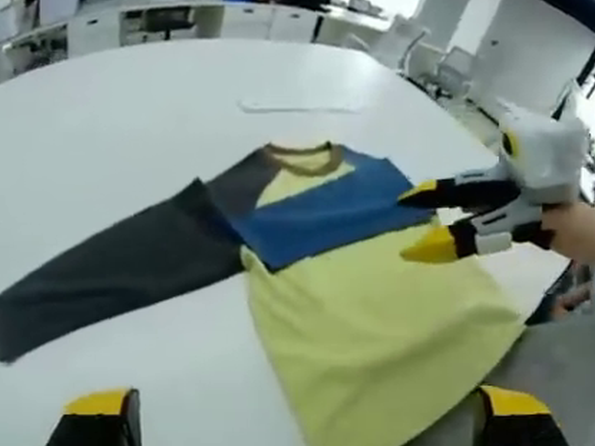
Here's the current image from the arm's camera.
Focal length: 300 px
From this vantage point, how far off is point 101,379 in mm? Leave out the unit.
207
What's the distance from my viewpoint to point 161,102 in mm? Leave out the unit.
542
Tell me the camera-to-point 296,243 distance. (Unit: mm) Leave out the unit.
359
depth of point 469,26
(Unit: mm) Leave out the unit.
3120
